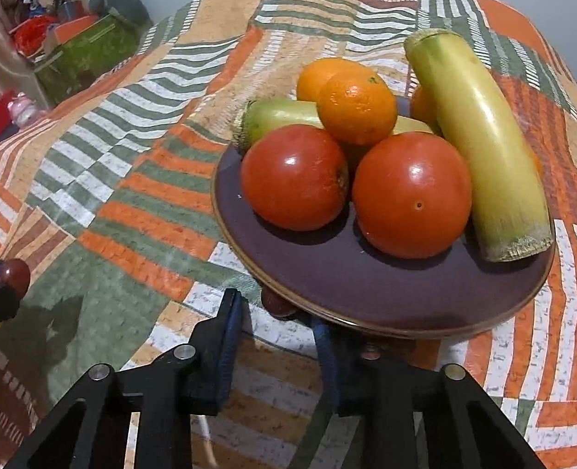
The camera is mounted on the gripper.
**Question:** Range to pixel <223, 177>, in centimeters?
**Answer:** 14

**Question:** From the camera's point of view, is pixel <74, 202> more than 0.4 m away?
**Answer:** no

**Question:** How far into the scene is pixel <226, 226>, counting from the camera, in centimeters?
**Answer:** 12

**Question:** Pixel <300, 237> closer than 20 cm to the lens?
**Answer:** yes

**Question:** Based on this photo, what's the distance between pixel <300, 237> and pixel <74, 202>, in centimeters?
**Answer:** 18

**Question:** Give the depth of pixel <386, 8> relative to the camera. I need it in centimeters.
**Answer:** 27

